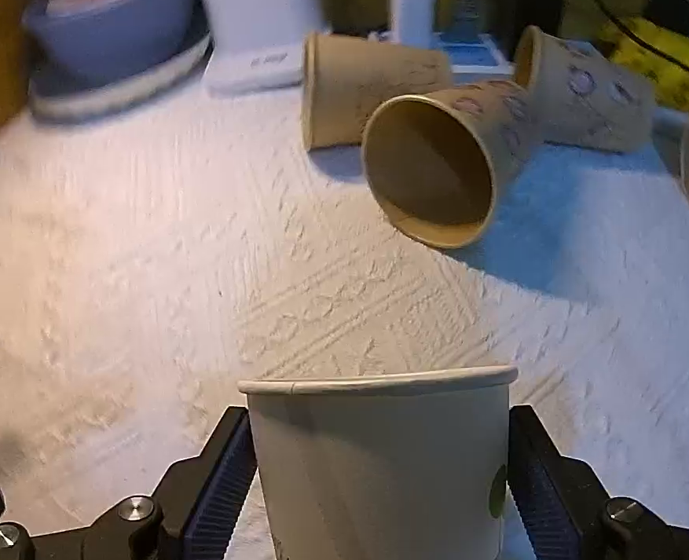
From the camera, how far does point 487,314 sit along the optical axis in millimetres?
201

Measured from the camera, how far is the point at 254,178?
27.1 centimetres

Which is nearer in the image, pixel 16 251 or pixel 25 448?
pixel 25 448

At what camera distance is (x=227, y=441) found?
3.95 inches

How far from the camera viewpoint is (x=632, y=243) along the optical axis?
0.220 metres

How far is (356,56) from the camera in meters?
0.240

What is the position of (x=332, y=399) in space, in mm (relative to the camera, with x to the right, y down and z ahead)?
(-2, 22, 86)

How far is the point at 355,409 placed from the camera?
85 mm

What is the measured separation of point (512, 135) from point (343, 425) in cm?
16.8

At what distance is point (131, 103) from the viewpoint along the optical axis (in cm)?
34.5

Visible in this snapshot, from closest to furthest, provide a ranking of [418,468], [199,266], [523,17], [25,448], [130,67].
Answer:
[418,468]
[25,448]
[199,266]
[523,17]
[130,67]

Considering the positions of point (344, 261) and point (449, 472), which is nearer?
point (449, 472)

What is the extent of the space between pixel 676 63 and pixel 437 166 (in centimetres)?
17.5

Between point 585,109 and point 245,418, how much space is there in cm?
24.3

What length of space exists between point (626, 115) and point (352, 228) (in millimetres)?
175

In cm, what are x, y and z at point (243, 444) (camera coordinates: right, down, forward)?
(-2.4, 3.7, 10.5)

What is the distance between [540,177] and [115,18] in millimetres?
313

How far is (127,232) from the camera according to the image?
0.250 metres

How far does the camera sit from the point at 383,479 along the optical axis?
0.270 ft

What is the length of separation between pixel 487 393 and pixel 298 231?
167mm

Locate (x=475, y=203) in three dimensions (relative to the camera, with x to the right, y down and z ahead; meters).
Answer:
(0.066, -0.039, 0.237)

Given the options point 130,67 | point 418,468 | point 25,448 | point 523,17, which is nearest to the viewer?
point 418,468

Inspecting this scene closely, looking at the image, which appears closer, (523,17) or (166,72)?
(523,17)
